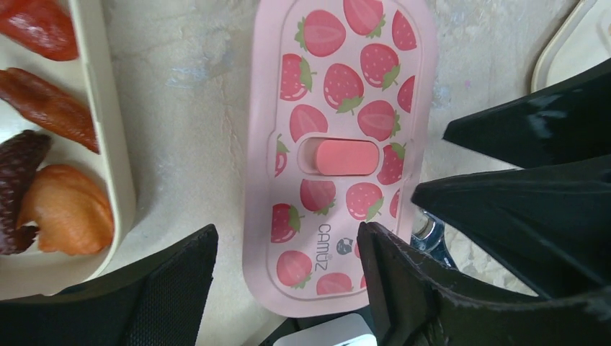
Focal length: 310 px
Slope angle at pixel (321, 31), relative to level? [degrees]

1°

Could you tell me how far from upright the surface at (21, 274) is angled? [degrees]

4°

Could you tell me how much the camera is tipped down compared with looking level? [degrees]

71°

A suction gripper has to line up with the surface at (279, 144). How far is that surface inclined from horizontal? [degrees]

1°

